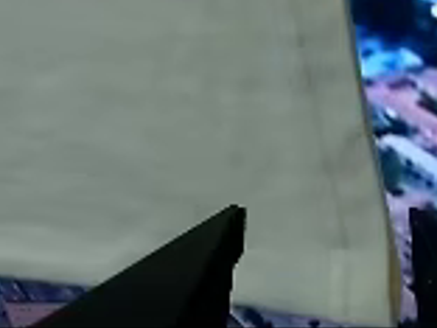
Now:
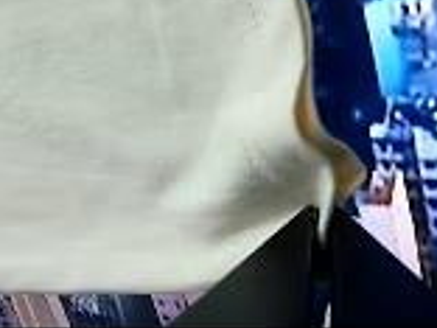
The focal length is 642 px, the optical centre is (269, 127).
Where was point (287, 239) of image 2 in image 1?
on the gripper
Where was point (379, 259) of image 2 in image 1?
on the gripper
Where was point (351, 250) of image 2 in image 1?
on the gripper
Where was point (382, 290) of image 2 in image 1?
on the gripper
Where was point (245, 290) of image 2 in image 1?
on the gripper
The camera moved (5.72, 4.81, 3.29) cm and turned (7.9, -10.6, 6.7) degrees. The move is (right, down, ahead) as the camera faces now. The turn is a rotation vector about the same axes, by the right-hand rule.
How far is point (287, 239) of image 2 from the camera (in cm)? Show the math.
In image 1: it moves with the camera, so can't triangulate
Depth by eye ≈ 14.0 cm
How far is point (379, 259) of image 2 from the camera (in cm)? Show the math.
In image 1: it moves with the camera, so can't triangulate
Depth by eye ≈ 12.9 cm
